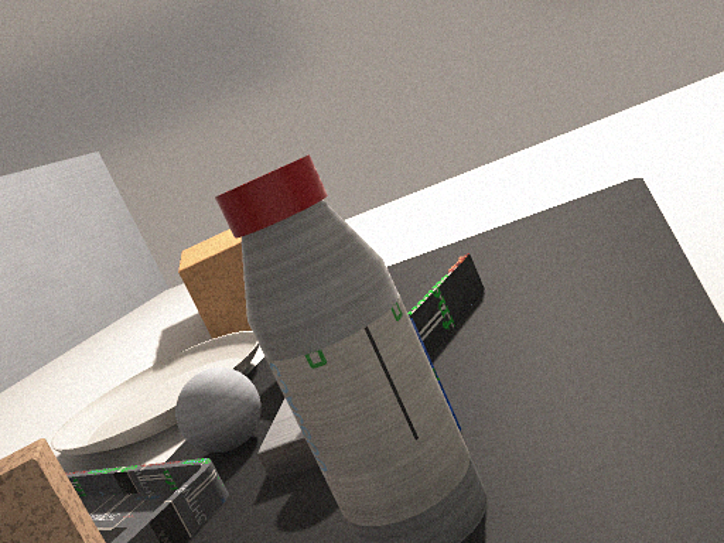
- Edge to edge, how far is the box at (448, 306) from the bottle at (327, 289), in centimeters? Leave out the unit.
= 10.8
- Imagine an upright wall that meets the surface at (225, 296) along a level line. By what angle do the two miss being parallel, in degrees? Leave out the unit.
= 0
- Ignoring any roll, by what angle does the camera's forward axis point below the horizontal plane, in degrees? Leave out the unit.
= 11
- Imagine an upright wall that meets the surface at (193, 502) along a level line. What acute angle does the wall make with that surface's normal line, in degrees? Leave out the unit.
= 90
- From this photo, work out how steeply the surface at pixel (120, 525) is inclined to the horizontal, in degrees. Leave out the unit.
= 0
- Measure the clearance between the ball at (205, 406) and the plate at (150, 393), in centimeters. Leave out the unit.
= 4.6
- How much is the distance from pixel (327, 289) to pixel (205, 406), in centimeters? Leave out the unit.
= 16.9
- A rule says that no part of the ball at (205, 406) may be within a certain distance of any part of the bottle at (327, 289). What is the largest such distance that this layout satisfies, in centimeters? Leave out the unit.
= 11.3
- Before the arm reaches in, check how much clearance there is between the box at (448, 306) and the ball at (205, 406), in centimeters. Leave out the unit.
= 7.5
